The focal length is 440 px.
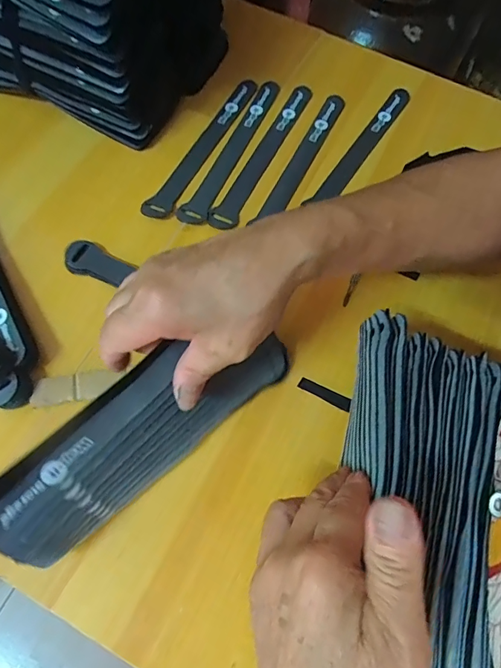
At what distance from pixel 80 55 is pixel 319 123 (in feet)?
0.735

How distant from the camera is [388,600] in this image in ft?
0.543

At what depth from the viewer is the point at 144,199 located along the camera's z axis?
391 mm

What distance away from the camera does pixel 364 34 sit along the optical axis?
32.51 inches

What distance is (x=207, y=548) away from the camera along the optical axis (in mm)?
296

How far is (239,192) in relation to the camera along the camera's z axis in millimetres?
407

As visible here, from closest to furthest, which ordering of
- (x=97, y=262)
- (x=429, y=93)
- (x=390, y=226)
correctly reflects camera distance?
1. (x=390, y=226)
2. (x=97, y=262)
3. (x=429, y=93)

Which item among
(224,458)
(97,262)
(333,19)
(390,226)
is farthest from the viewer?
(333,19)

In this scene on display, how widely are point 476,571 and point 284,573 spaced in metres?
0.107

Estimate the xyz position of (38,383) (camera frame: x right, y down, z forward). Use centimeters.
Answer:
(-15.6, 3.7, 32.4)

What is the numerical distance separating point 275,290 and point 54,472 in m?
0.152

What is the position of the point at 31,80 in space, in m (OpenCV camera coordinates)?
(-0.193, -0.223, 0.386)

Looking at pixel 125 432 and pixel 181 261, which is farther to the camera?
pixel 125 432

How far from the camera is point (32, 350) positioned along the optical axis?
32.2 centimetres

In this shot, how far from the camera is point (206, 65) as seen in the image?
446 millimetres

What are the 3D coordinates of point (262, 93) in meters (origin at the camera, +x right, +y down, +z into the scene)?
(0.013, -0.247, 0.450)

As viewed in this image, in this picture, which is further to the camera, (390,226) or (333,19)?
(333,19)

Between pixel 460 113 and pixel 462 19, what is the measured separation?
0.542 m

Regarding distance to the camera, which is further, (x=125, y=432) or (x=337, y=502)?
(x=125, y=432)

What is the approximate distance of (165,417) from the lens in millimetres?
270

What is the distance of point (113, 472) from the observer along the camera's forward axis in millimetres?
262

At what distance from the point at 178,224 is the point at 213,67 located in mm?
197

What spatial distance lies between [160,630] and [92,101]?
0.411 m
